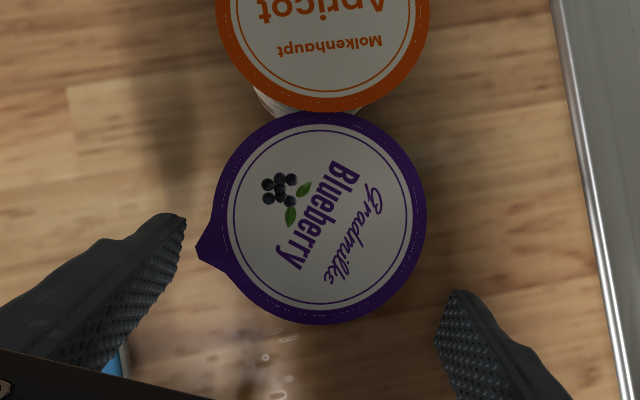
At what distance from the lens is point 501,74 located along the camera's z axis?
0.231 m

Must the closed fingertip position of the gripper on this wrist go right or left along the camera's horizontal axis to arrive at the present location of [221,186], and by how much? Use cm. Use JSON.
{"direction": "left", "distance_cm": 2.9}

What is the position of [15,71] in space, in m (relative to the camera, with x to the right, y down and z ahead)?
(-0.134, -0.056, 0.215)

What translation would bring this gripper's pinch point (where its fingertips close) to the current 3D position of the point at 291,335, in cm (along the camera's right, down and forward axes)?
(-1.0, 3.1, 3.8)

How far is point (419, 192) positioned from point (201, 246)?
71mm

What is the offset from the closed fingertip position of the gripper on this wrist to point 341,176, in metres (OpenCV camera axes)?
(0.009, -0.038, -0.027)

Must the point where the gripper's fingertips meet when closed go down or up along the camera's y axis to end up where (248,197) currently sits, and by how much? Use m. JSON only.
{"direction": "up", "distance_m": 0.032}

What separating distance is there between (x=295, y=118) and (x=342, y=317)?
0.065 m

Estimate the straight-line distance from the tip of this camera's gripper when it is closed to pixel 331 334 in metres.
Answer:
0.050

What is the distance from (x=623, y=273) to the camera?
0.752 ft

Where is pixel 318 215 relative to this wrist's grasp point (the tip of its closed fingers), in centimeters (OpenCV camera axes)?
(0.2, -2.6, -2.7)

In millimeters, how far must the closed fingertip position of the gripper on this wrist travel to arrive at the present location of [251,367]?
64

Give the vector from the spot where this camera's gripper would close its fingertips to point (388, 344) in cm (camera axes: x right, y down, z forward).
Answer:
(3.4, 3.6, 4.1)

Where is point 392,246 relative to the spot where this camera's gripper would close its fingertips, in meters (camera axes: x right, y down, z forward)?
(0.026, -0.016, -0.026)

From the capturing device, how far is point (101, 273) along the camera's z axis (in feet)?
0.388

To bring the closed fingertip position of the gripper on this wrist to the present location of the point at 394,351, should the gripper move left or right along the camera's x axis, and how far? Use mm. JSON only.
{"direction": "right", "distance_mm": 37}

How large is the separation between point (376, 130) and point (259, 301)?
0.066 meters

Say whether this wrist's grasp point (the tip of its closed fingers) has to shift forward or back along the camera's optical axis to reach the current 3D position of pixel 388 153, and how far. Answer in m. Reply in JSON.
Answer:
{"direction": "back", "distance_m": 0.025}

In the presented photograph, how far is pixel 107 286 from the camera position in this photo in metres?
0.115

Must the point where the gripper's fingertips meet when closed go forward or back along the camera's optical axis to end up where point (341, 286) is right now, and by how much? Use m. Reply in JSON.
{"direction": "back", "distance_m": 0.027}
